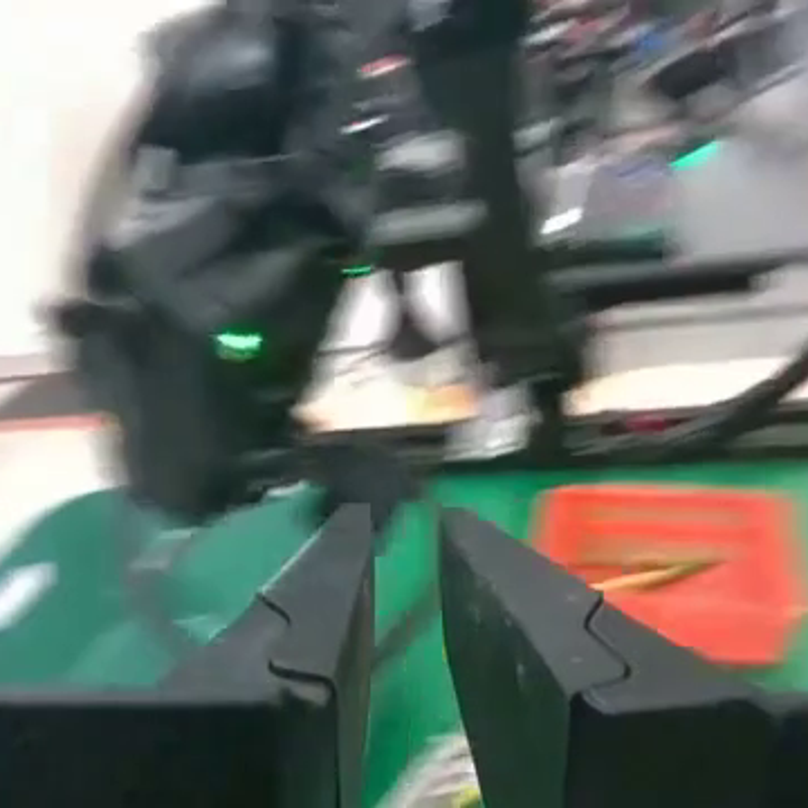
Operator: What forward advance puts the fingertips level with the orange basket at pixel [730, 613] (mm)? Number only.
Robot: 261
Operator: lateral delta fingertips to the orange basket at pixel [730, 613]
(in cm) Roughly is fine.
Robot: right 22
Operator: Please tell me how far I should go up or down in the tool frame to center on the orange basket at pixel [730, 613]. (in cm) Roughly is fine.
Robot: down 20
